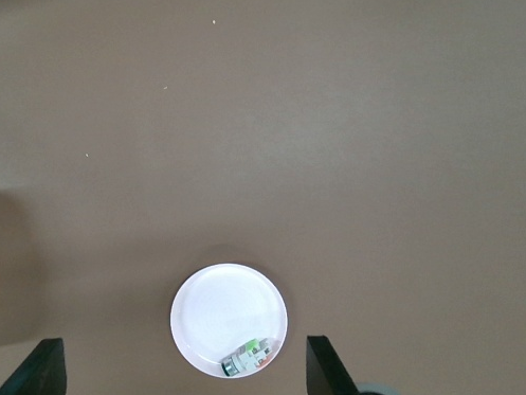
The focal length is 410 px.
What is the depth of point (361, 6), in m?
0.628
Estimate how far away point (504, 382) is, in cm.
63.5
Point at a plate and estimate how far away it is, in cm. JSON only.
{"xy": [228, 305], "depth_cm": 65.2}
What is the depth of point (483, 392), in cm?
63.8
